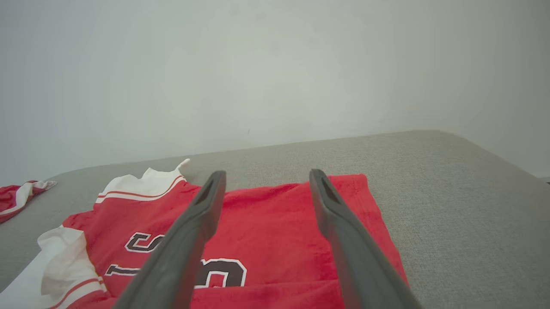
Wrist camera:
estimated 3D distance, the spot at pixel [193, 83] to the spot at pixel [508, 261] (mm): 690
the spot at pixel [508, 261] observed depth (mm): 178
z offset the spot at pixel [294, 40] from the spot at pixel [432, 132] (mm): 70
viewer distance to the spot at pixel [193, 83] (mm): 593
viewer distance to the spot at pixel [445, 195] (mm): 258
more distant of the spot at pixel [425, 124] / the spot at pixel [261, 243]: spot at pixel [425, 124]
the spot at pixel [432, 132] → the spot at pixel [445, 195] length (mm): 266
